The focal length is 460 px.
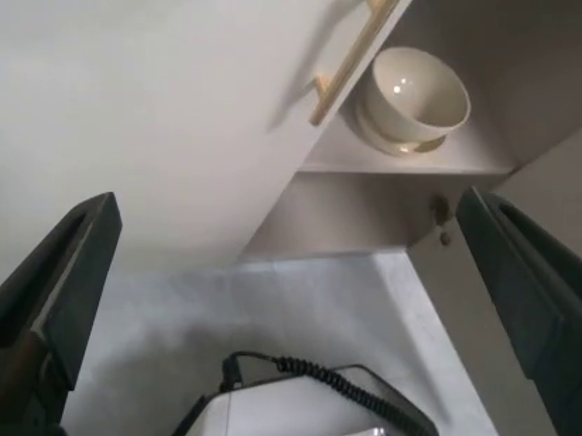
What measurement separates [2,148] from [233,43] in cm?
23.7

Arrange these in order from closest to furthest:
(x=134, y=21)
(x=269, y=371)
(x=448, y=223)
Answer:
(x=134, y=21)
(x=269, y=371)
(x=448, y=223)

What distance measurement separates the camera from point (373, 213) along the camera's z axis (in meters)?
0.98

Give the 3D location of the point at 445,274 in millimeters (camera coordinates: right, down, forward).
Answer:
(296, 110, 908)

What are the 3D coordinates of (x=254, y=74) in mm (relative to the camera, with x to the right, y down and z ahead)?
(-32, -125, 402)

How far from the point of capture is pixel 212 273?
0.92 m

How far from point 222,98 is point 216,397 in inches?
15.20

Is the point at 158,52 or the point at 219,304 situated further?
the point at 219,304

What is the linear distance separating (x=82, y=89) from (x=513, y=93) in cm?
65.8

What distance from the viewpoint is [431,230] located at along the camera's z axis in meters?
0.92

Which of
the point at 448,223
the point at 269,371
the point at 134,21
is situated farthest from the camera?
the point at 448,223

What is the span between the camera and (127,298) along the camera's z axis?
2.710 feet

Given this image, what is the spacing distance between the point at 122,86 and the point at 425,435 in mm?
619

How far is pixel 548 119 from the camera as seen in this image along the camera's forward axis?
2.352 feet

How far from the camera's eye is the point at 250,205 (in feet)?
2.06

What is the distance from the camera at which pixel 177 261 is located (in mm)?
758

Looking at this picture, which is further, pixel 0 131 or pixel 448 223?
pixel 448 223

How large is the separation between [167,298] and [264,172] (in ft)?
1.37

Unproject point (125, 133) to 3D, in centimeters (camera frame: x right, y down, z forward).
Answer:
(-15.9, -8.1, 43.0)

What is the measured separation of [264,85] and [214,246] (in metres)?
0.37

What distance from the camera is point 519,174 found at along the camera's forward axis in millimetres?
755

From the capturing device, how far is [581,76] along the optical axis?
660 mm

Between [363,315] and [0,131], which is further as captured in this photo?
[363,315]
